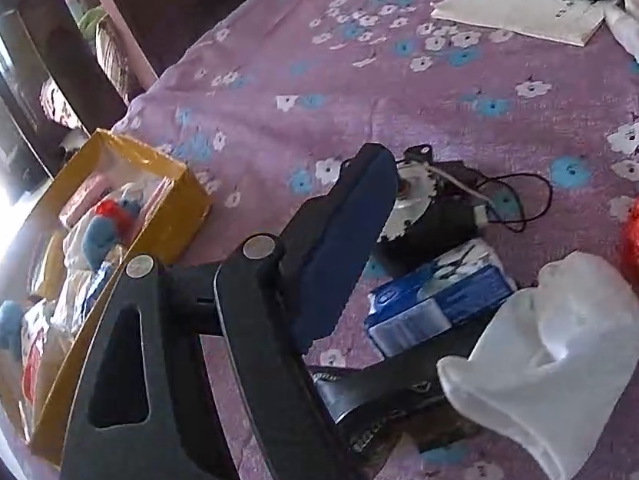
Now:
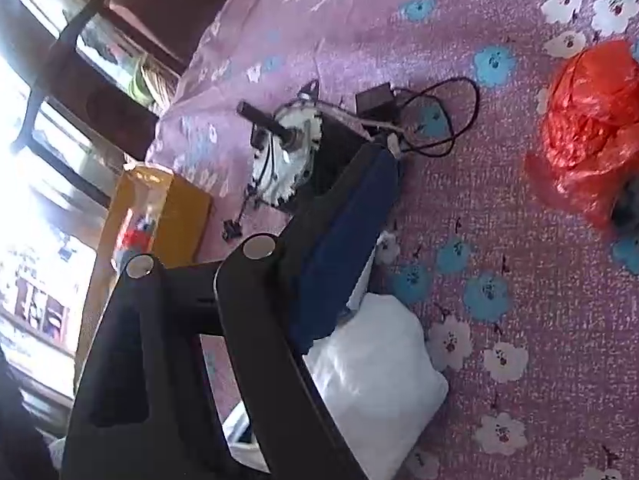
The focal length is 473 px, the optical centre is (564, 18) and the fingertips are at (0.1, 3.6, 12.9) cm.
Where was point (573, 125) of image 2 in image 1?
out of view
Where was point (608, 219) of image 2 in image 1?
out of view
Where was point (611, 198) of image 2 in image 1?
out of view
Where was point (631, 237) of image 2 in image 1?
out of view
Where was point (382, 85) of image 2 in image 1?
[455, 161]
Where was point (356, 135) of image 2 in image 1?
[450, 197]
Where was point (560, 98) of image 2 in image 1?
out of view
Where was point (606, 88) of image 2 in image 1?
out of view
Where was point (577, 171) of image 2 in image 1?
out of view
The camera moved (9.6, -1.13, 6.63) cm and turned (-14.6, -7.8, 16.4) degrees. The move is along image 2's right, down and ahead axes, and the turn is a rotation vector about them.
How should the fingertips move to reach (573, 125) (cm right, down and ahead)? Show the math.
Match in image 1: out of view, so can't triangulate
Depth ≈ 15.8 cm
Right of the camera = (x - centre x) · depth / focal length = (573 - 564) · 15.8 / 473 = 0.3 cm
Down from the camera = (y - centre y) · depth / focal length = (125 - 18) · 15.8 / 473 = 3.6 cm
Offset = (right, down, depth) - fingertips = (0.3, 3.6, 15.8) - (0.1, 3.6, 12.9) = (0.2, 0.0, 2.9) cm
Between the fingers? no
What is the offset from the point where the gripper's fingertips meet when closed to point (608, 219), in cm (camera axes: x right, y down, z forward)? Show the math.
Match in image 1: out of view, so can't triangulate
Depth ≈ 14.3 cm
Right of the camera ≈ 1.4 cm
Down from the camera ≈ 6.5 cm
Offset = (right, down, depth) - fingertips = (1.4, 6.5, 14.3) - (0.1, 3.6, 12.9) = (1.3, 2.9, 1.4) cm
Between the fingers? no
